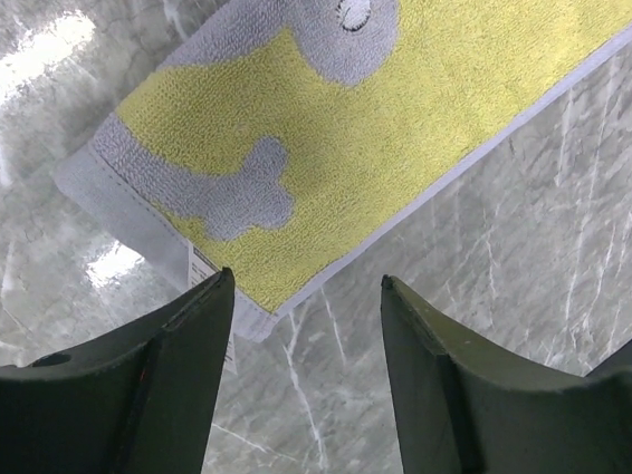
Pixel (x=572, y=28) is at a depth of 20 cm.
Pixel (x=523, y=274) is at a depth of 28 cm.
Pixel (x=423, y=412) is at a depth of 9 cm.
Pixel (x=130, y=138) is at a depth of 16 cm.
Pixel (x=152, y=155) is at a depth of 16 cm.
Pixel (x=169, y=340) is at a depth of 9 cm.
